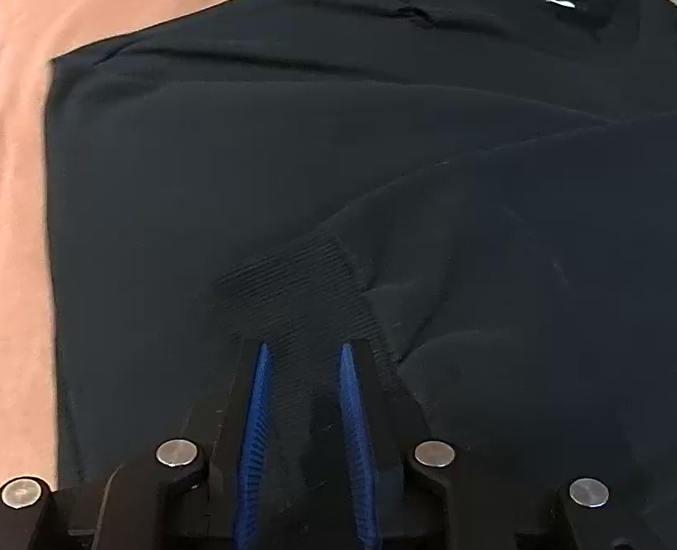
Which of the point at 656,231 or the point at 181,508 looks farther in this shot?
the point at 656,231

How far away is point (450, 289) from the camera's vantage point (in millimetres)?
191

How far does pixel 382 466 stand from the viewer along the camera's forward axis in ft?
0.250

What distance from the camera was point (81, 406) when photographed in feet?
0.520

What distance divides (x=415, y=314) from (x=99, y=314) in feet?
0.382

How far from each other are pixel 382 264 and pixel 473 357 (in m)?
0.049

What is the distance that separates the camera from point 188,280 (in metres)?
0.183

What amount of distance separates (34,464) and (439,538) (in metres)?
0.156

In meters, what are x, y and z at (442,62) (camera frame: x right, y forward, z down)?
(0.056, 0.247, -0.109)

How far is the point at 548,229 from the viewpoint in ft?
0.688

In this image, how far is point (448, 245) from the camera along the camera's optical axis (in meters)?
0.198

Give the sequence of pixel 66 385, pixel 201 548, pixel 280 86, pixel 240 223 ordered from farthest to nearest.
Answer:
pixel 280 86 → pixel 240 223 → pixel 66 385 → pixel 201 548

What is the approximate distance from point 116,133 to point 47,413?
125 millimetres

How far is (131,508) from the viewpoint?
6.3cm

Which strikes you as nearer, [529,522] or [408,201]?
[529,522]

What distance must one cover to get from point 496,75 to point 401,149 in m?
0.082

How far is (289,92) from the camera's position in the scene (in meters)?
0.225

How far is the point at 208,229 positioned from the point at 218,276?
0.82 inches

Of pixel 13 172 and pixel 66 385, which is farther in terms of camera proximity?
pixel 13 172

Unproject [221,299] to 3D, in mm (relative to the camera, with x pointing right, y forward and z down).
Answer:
(-42, 181, 9)

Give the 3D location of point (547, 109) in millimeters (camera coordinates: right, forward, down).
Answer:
(110, 239, -83)

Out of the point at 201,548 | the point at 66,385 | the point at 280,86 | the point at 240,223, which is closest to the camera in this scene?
the point at 201,548

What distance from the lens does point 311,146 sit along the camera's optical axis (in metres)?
0.214
